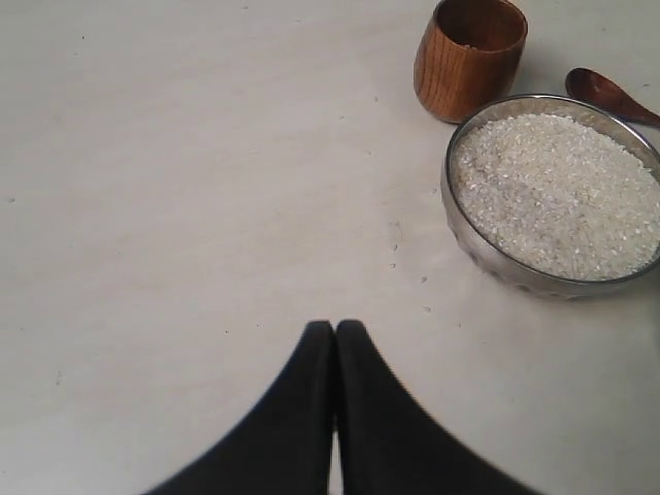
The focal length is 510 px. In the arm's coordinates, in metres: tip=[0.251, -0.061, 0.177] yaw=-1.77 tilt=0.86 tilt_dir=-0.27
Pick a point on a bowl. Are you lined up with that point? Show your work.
Bowl: at (485, 253)
Going straight down, the gripper lands at: (301, 444)
Offset right in the image: about 0.100 m
Offset up in the image: about 0.097 m
Image right, in the arm's axes = (cos(yaw), sin(yaw)) = (cos(-1.77), sin(-1.77)) = (-0.198, -0.980)
Image up, in the arm's axes = (-sin(yaw), cos(yaw)) = (0.980, -0.198)
Move = offset right * image right + offset up * image up = 0.100 * (-0.198, -0.980) + 0.097 * (0.980, -0.198) = (0.075, -0.117) m
New position = tip + move = (0.251, -0.061) + (0.075, -0.117) = (0.326, -0.178) m
Distance to move = sqrt(0.075^2 + (-0.117)^2) = 0.139 m
Lined up (within 0.02 m)? 0.139 >= 0.02, so no
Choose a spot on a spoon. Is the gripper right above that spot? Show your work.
Spoon: at (588, 87)
Going straight down, the gripper lands at: (301, 444)
Offset right in the image: about 0.237 m
Offset up in the image: about 0.287 m
Image right, in the arm's axes = (cos(yaw), sin(yaw)) = (cos(-1.77), sin(-1.77)) = (-0.198, -0.980)
Image up, in the arm's axes = (-sin(yaw), cos(yaw)) = (0.980, -0.198)
Move = offset right * image right + offset up * image up = 0.237 * (-0.198, -0.980) + 0.287 * (0.980, -0.198) = (0.234, -0.289) m
New position = tip + move = (0.251, -0.061) + (0.234, -0.289) = (0.485, -0.350) m
Distance to move = sqrt(0.234^2 + (-0.289)^2) = 0.372 m
Lined up (within 0.02 m)? 0.372 >= 0.02, so no
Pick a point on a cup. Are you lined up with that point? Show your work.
Cup: at (464, 85)
Going straight down, the gripper lands at: (301, 444)
Offset right in the image: about 0.109 m
Offset up in the image: about 0.237 m
Image right, in the arm's axes = (cos(yaw), sin(yaw)) = (cos(-1.77), sin(-1.77)) = (-0.198, -0.980)
Image up, in the arm's axes = (-sin(yaw), cos(yaw)) = (0.980, -0.198)
Move = offset right * image right + offset up * image up = 0.109 * (-0.198, -0.980) + 0.237 * (0.980, -0.198) = (0.211, -0.154) m
New position = tip + move = (0.251, -0.061) + (0.211, -0.154) = (0.462, -0.215) m
Distance to move = sqrt(0.211^2 + (-0.154)^2) = 0.261 m
Lined up (within 0.02 m)? 0.261 >= 0.02, so no
